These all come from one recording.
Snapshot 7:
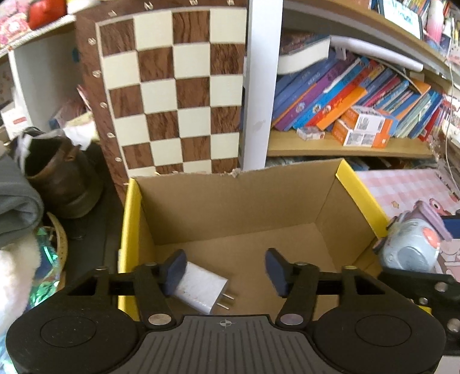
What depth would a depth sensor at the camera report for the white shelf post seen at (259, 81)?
The depth is 0.283 m.
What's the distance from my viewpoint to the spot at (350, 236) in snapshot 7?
0.234 m.
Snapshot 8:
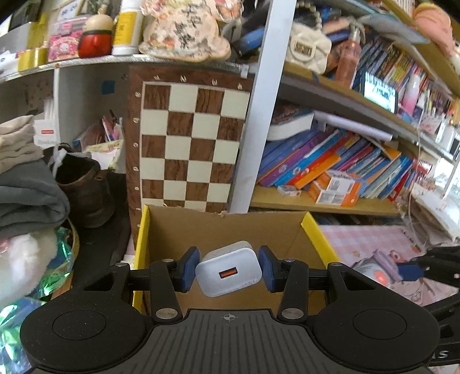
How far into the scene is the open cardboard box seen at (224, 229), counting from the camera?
About 0.300 m from the camera.
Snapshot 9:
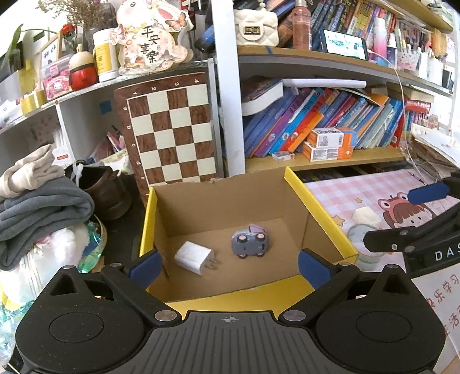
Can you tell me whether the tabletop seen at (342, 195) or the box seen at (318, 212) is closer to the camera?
The box, by the look of it.
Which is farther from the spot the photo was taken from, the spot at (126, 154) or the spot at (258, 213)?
Farther: the spot at (126, 154)
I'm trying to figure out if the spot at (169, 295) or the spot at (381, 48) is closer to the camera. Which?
The spot at (169, 295) is the nearer one.
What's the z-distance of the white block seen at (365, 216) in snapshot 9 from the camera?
Around 0.378 m.
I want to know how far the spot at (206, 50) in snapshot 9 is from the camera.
Close to 0.418 m.
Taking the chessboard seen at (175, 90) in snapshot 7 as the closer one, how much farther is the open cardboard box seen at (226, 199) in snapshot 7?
0.059 m.
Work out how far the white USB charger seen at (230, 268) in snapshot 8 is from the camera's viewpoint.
0.121 m, roughly.
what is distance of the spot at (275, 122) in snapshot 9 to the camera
About 0.549 m from the camera.
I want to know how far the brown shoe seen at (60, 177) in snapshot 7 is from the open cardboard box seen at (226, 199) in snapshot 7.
0.192 m
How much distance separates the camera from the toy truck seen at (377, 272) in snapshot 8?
Roughly 0.130 m.
